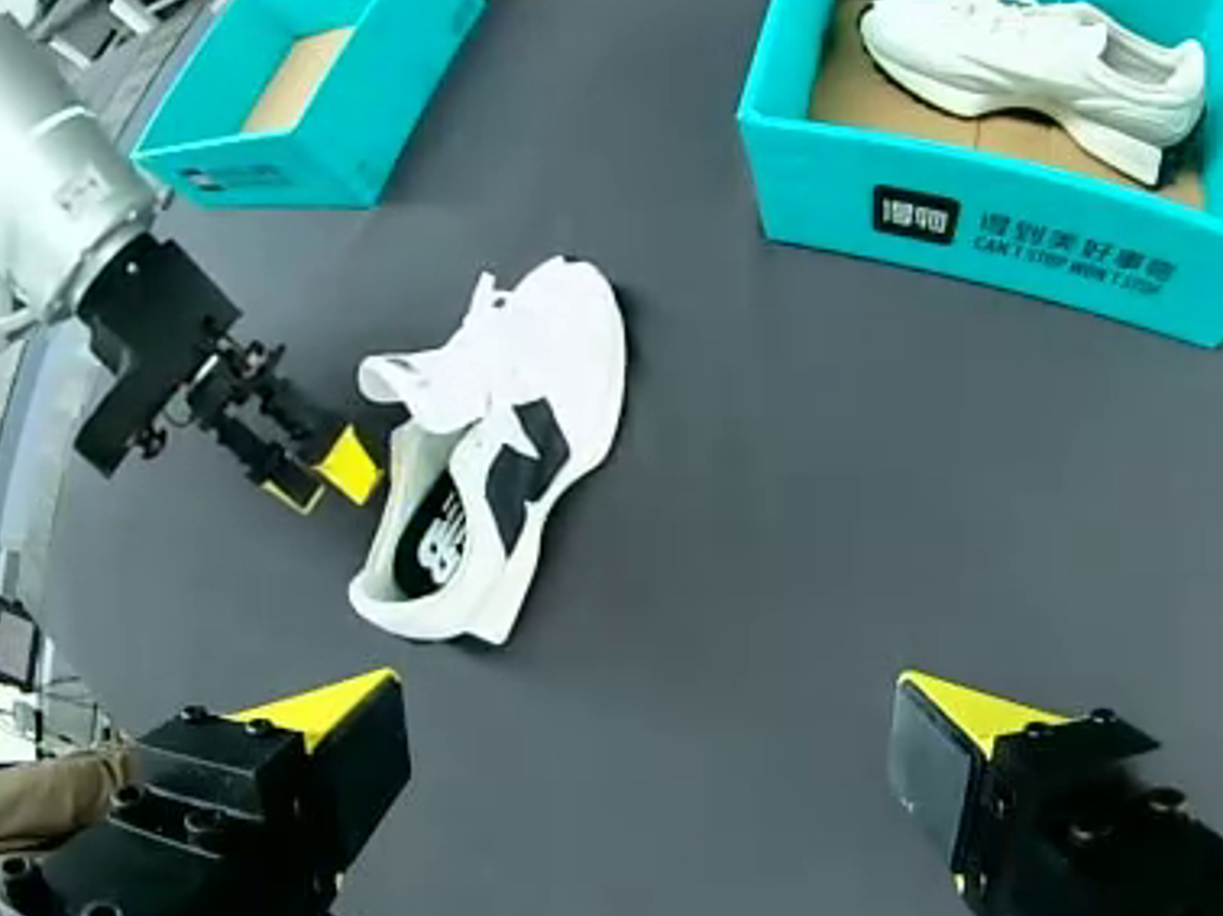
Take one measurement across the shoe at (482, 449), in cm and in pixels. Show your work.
Real size ~ 15.3 cm
Endpoints: (388, 444), (605, 456)
Size in pixels = sqrt((605 - 388)**2 + (456 - 444)**2) = 217 px
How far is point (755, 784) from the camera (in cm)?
40.4
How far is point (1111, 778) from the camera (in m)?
0.065
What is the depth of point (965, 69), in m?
0.428
